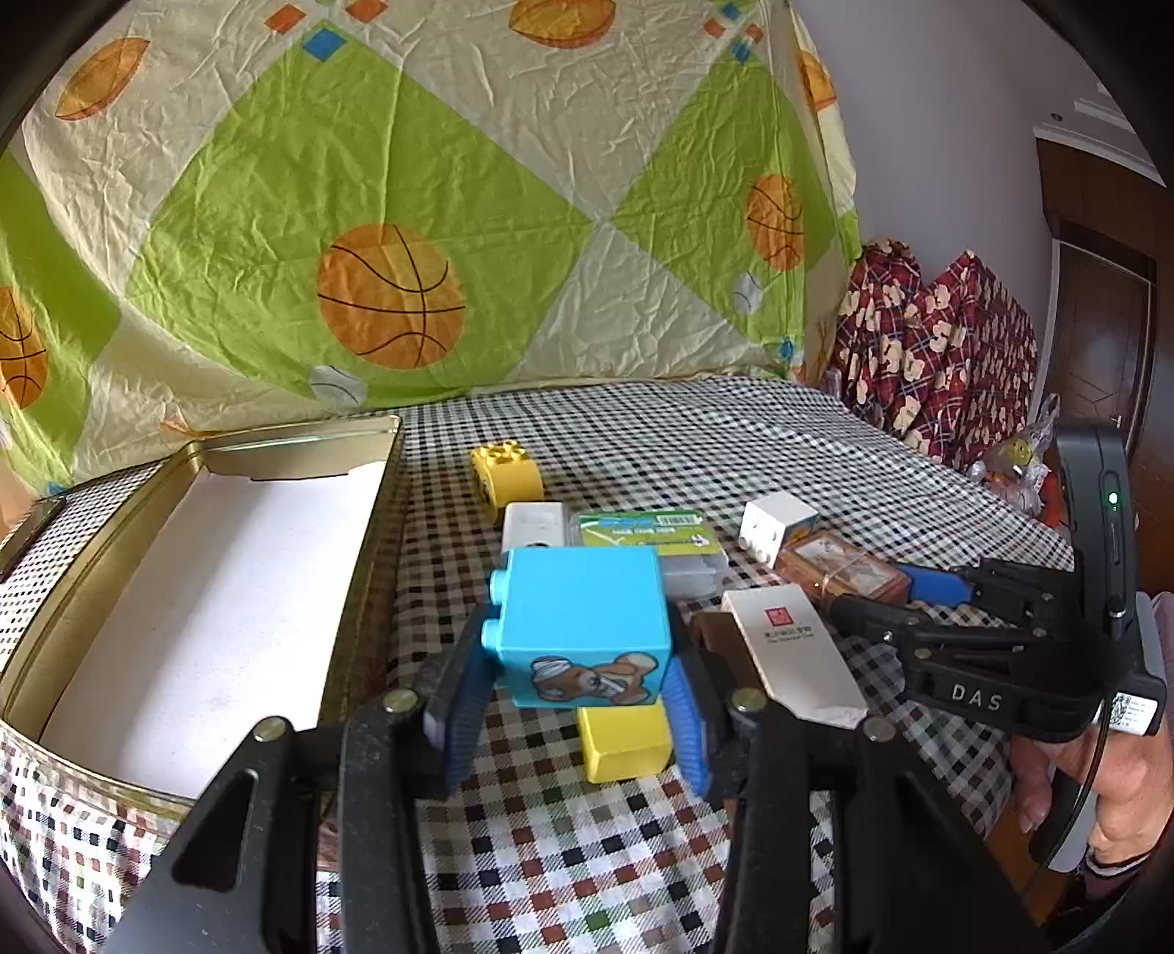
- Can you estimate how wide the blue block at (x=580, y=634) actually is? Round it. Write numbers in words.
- Four centimetres.
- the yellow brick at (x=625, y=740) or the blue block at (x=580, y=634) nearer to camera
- The blue block.
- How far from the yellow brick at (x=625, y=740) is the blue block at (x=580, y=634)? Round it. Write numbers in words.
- Six centimetres.
